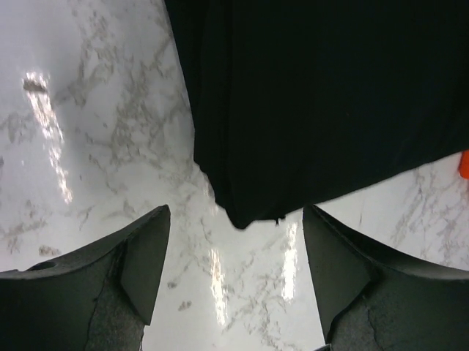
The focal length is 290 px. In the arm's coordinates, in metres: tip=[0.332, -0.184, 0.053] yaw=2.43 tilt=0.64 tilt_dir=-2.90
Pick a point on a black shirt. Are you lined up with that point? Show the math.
Black shirt: at (315, 95)
Spot straight below the gripper: (210, 183)
Offset right in the image ≈ 0.074 m
Offset up in the image ≈ 0.052 m
Image right, in the arm's axes = (cos(yaw), sin(yaw)) = (cos(2.43), sin(2.43)) = (-0.757, 0.653)
Image up, in the arm's axes = (-sin(yaw), cos(yaw)) = (-0.653, -0.757)
Move = offset right × image right + offset up × image up = 0.074 × (-0.757, 0.653) + 0.052 × (-0.653, -0.757) = (-0.090, 0.009) m
New position = tip + move = (0.332, -0.184) + (-0.090, 0.009) = (0.242, -0.175) m
Length of the move = √((-0.090)² + 0.009²) = 0.090 m
Lined up (within 0.02 m)? 0.090 ≥ 0.02, so no
